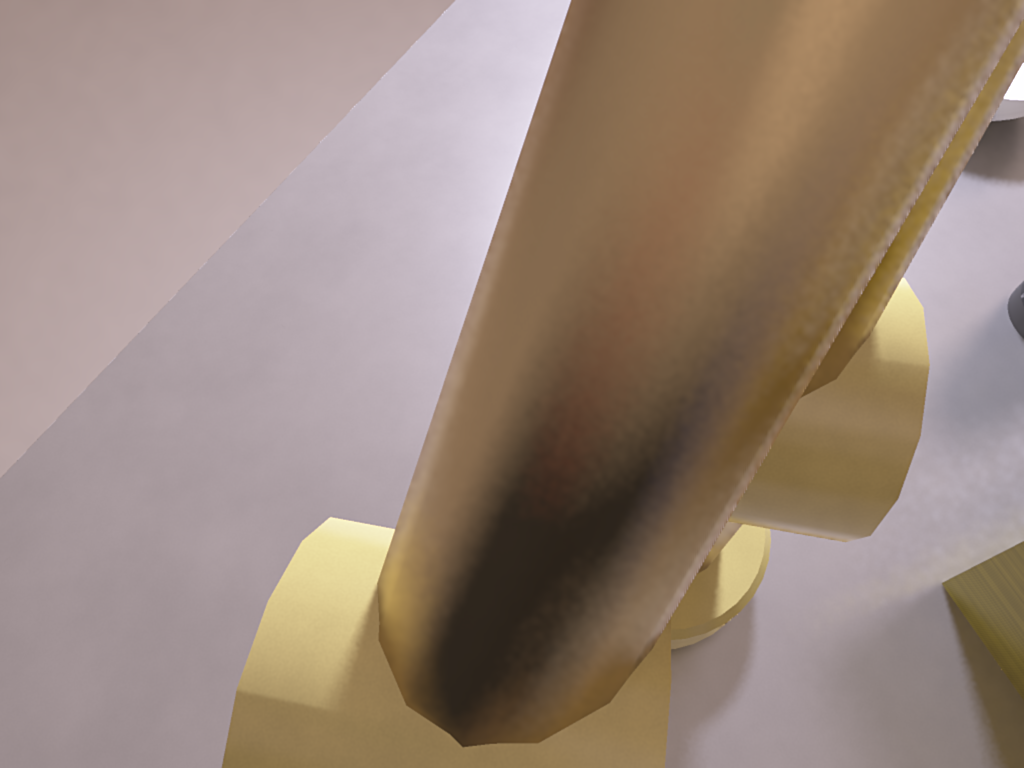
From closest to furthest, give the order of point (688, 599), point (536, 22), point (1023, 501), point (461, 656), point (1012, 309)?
point (461, 656)
point (688, 599)
point (1023, 501)
point (1012, 309)
point (536, 22)

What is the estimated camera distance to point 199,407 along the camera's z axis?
451 mm

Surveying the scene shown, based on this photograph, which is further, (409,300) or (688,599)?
(409,300)

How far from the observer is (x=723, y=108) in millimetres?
104

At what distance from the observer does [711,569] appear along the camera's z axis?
0.363 metres

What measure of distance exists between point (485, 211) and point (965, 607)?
38.5 cm

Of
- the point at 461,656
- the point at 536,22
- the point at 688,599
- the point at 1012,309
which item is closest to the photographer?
the point at 461,656

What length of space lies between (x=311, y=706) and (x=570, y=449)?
0.305ft

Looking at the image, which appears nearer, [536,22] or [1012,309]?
[1012,309]

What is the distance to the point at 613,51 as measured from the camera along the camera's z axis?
11.2 centimetres

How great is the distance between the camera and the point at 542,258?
12.6cm

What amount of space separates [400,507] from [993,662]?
12.75 inches

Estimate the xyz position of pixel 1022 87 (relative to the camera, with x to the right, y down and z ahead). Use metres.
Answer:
(0.409, -0.238, 0.580)

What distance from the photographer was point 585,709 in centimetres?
16.5

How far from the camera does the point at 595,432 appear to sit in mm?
128

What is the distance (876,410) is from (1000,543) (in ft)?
0.888

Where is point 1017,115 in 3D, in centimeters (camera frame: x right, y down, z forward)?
(37.4, -19.9, 53.5)

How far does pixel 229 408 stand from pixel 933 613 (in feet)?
1.376

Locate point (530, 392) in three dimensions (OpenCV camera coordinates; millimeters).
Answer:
(3, 2, 131)

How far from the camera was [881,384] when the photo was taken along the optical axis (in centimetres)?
20.8

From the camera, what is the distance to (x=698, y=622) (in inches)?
13.79

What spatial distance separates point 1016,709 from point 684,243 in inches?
15.11

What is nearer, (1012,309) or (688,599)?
(688,599)
